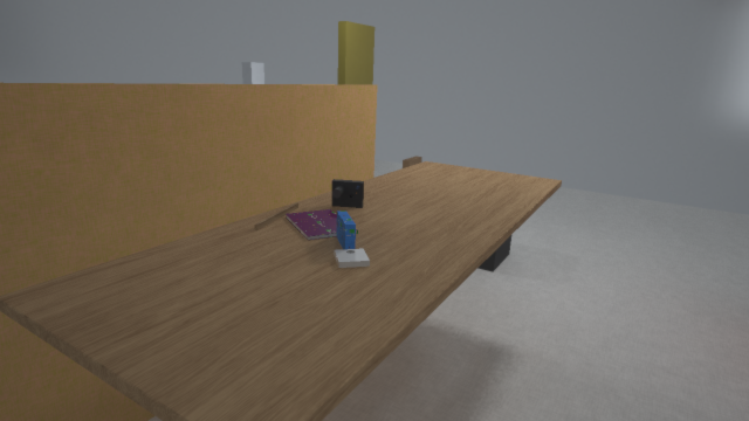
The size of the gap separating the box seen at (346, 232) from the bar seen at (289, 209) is 226 millimetres.
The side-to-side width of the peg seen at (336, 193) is 30 millimetres.
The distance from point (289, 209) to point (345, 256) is 435 millimetres.
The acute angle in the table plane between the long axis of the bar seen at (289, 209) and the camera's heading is 17 degrees.
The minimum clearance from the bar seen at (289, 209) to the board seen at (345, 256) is 283 millimetres.
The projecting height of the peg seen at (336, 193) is 50 millimetres.
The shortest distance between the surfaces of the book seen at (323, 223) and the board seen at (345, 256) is 124 millimetres.
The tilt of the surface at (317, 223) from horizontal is 0 degrees.
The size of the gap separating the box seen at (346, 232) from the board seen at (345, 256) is 11 millimetres.
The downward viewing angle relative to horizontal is 17 degrees.
